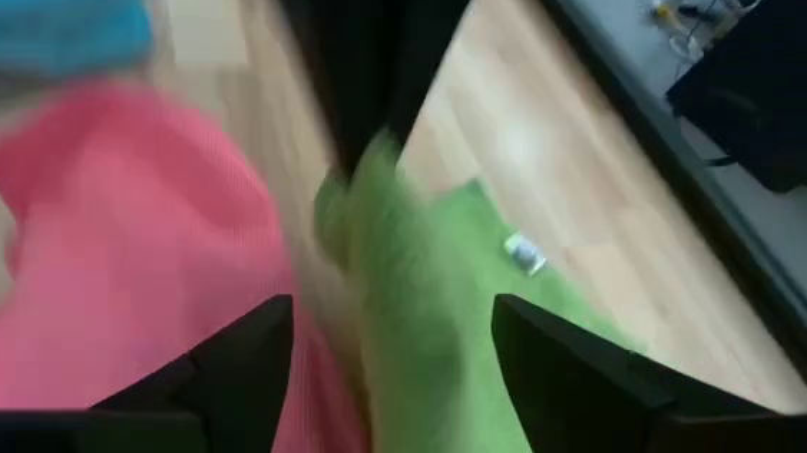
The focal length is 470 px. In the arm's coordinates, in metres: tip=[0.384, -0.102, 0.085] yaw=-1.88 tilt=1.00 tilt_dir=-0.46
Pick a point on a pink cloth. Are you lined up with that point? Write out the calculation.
Pink cloth: pixel (148, 257)
Going straight down, the gripper lands at: (388, 325)
Gap right in the picture ≈ -0.072 m
Gap up in the picture ≈ 0.037 m
Picture right, in the arm's axes = (cos(yaw), sin(yaw)) = (cos(-1.88), sin(-1.88)) = (-0.304, -0.953)
Picture up, in the arm's axes = (-sin(yaw), cos(yaw)) = (0.953, -0.304)
Move = gap right × picture right + gap up × picture up = -0.072 × (-0.304, -0.953) + 0.037 × (0.953, -0.304) = (0.057, 0.057) m
Goal = tip + move = (0.384, -0.102) + (0.057, 0.057) = (0.441, -0.045) m
Length of the move = √(0.057² + 0.057²) = 0.081 m
Lined up (within 0.02 m)? 0.081 ≥ 0.02, so no
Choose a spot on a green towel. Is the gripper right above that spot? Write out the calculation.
Green towel: pixel (440, 379)
Going straight down, the gripper lands at: (388, 325)
Gap right in the picture ≈ 0.015 m
Gap up in the picture ≈ -0.010 m
Picture right, in the arm's axes = (cos(yaw), sin(yaw)) = (cos(-1.88), sin(-1.88)) = (-0.304, -0.953)
Picture up, in the arm's axes = (-sin(yaw), cos(yaw)) = (0.953, -0.304)
Move = gap right × picture right + gap up × picture up = 0.015 × (-0.304, -0.953) + (-0.010) × (0.953, -0.304) = (-0.014, -0.011) m
Goal = tip + move = (0.384, -0.102) + (-0.014, -0.011) = (0.370, -0.113) m
Length of the move = √((-0.014)² + (-0.011)²) = 0.018 m
Lined up (within 0.02 m)? 0.018 < 0.02, so yes
